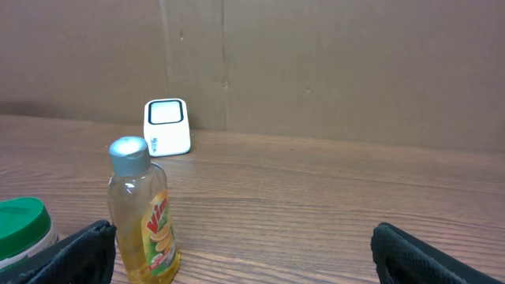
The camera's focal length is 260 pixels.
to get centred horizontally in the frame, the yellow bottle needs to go right.
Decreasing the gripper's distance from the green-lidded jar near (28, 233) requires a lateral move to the left.
